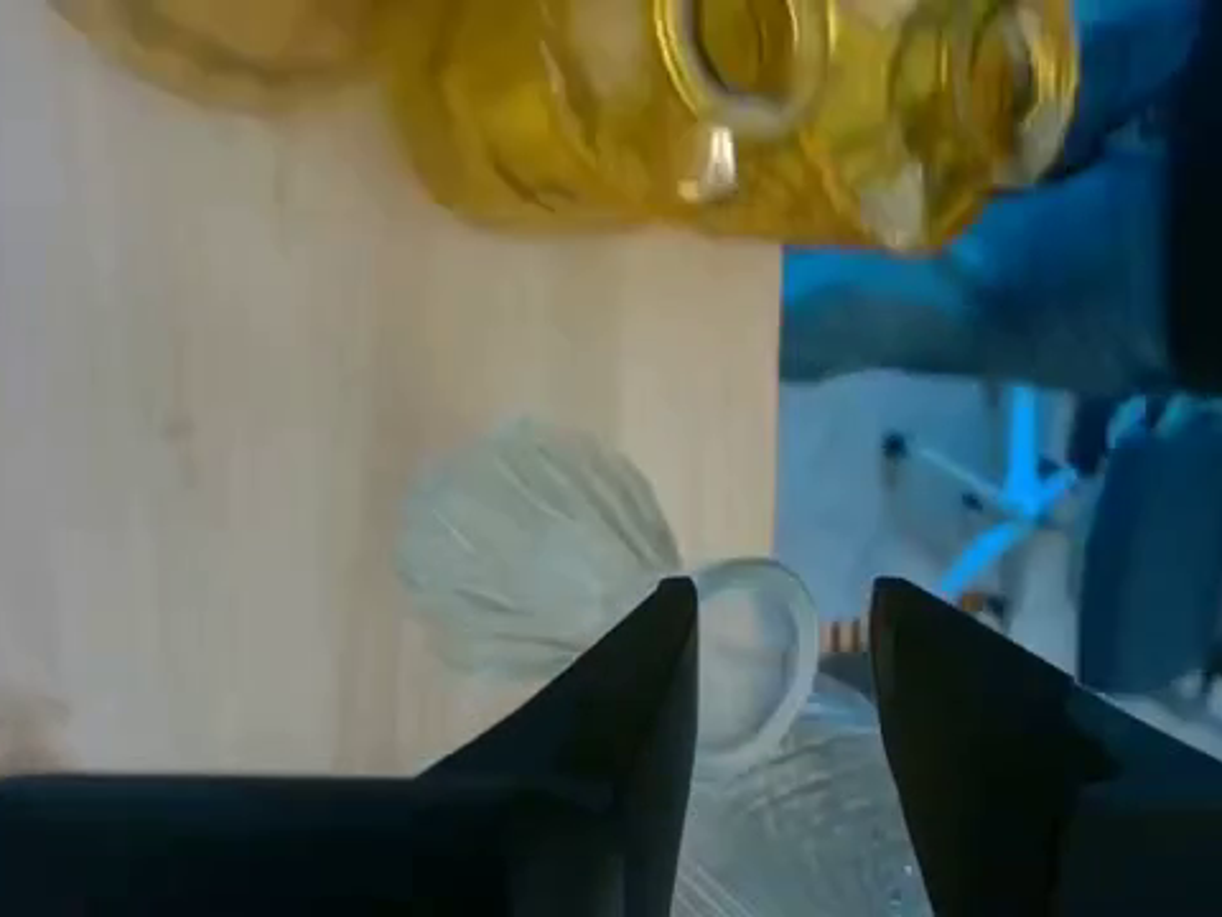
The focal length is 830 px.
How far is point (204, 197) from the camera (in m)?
0.169
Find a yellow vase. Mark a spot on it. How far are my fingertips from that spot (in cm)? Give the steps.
Where the fingertips would meet: at (781, 611), depth: about 11.0 cm
Yellow vase: at (826, 123), depth: about 16.9 cm
Ahead = object depth - fingertip depth = 16.9 - 11.0 = 5.9 cm
Right of the fingertips: about 1.5 cm
Down from the fingertips: about -9.0 cm
Distance = sqrt(ahead^2 + right^2 + down^2) = sqrt(5.9^2 + 1.5^2 + (-9.0)^2) = 10.9 cm
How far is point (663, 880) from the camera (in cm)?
7.6
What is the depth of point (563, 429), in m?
0.229
